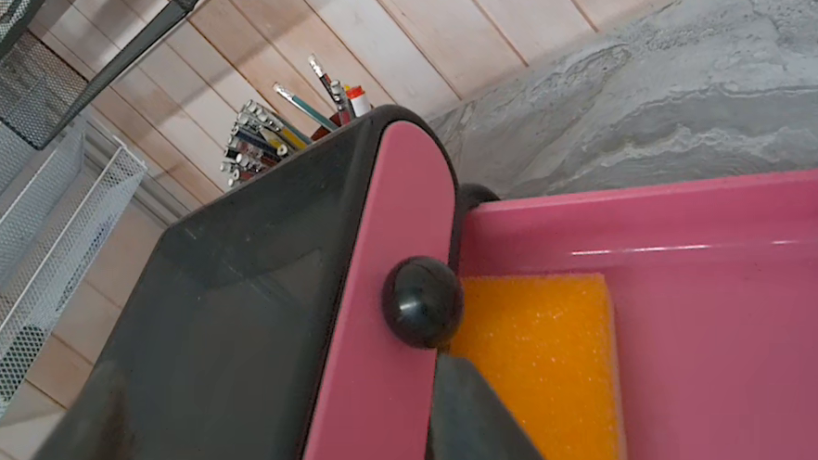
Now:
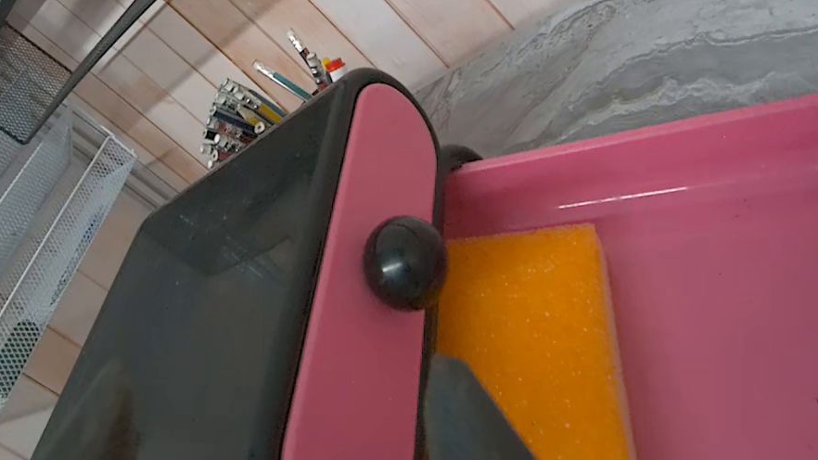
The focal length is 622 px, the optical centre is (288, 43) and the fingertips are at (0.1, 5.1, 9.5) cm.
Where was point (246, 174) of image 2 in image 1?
[265, 198]
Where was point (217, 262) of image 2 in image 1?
[218, 277]
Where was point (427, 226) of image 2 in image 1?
[444, 267]
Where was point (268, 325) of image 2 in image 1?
[289, 355]
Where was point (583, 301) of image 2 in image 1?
[589, 350]
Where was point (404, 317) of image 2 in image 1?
[419, 354]
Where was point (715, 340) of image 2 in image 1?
[720, 392]
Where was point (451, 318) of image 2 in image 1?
[458, 358]
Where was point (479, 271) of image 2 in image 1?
[488, 311]
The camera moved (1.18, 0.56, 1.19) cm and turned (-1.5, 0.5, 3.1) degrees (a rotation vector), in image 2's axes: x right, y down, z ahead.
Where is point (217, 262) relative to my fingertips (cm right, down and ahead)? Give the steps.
In image 1: (218, 277)
Lens distortion: small
Corrected for the turn = (218, 277) rotated by (1.5, -0.5, -3.1) degrees = (225, 262)
Disparity in x = 225 − 217 = 8 px, too small to triangulate
Depth ≈ 27.4 cm
Right of the camera ≈ -3.1 cm
Down from the camera ≈ 9.0 cm
Offset = (right, down, depth) − fingertips = (-3.1, 9.0, 27.4) − (0.1, 5.1, 9.5) = (-3.2, 3.9, 17.9) cm
Between the fingers? no
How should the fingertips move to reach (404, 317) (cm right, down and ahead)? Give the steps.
In image 1: (419, 354)
Lens distortion: small
Corrected for the turn = (419, 354) rotated by (1.5, -0.5, -3.1) degrees = (428, 326)
Disparity in x = 428 − 404 = 24 px
Pixels from centre = 428 − 288 = 140 px
Depth = (focal length × move right − pixels from centre × move ahead) / disparity = (622 × 1.18 − 140 × 1.19) / 24 = (733.96 − 166.6) / 24 = 567.36 / 24 = 23.6 cm
Right of the camera ≈ 4.4 cm
Down from the camera ≈ 9.7 cm
Offset = (right, down, depth) − fingertips = (4.4, 9.7, 23.6) − (0.1, 5.1, 9.5) = (4.3, 4.6, 14.1) cm
Between the fingers? no
